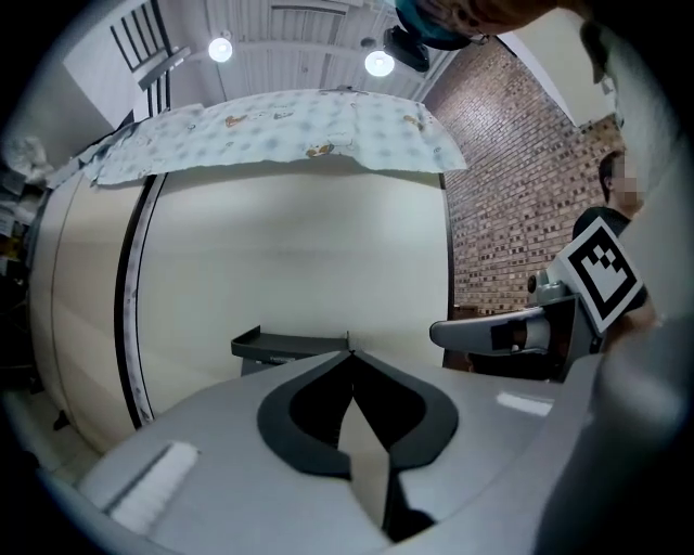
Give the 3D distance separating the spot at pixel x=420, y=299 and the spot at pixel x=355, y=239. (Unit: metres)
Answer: 0.185
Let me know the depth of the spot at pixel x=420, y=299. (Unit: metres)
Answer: 0.321
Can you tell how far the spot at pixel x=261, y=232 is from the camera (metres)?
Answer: 0.324
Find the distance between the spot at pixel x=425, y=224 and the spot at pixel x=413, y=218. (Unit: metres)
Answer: 0.032
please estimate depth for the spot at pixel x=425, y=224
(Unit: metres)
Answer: 0.344
